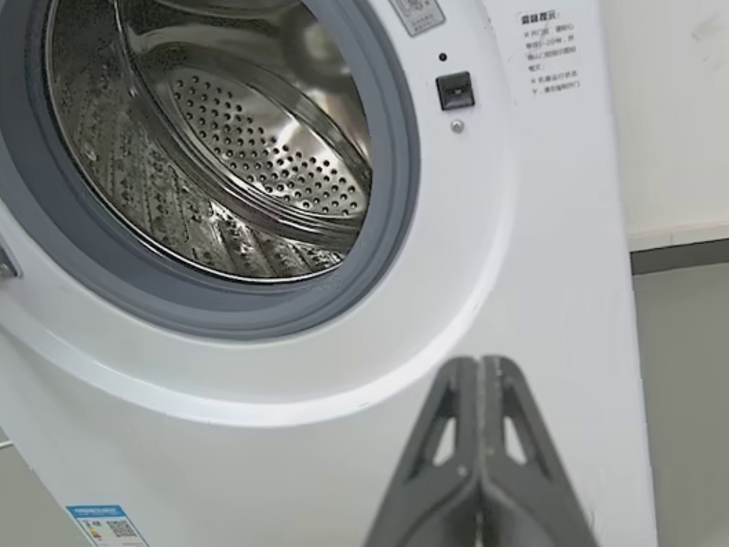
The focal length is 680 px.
[INFO] the surface at (368, 324) camera depth: 0.558 m
[INFO] more distant: the surface at (53, 153) or the white washing machine seen at (556, 265): the surface at (53, 153)
[INFO] closest between the surface at (686, 183) and the surface at (558, 338): the surface at (558, 338)
[INFO] lens-to-surface at (394, 205) distance: 0.502 m
